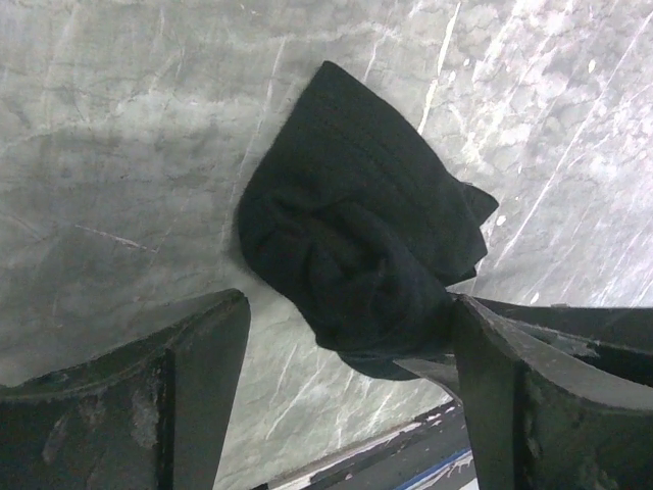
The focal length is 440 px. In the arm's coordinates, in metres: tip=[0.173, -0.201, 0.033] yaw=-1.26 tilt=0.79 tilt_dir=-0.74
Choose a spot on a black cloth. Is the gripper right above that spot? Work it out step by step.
Black cloth: pixel (359, 216)
Spot straight below the gripper: (348, 299)
Error right in the picture ≈ 0.011 m
Error up in the picture ≈ 0.025 m
Picture right, in the arm's axes = (cos(yaw), sin(yaw)) = (cos(-1.26), sin(-1.26)) = (0.306, -0.952)
Picture up, in the arm's axes = (-sin(yaw), cos(yaw)) = (0.952, 0.306)
Move = error right * picture right + error up * picture up = 0.011 * (0.306, -0.952) + 0.025 * (0.952, 0.306) = (0.027, -0.003) m
Goal = tip + move = (0.173, -0.201) + (0.027, -0.003) = (0.200, -0.204) m
Length of the move = sqrt(0.027^2 + (-0.003)^2) = 0.027 m
Lined up (within 0.02 m)? 0.027 >= 0.02, so no
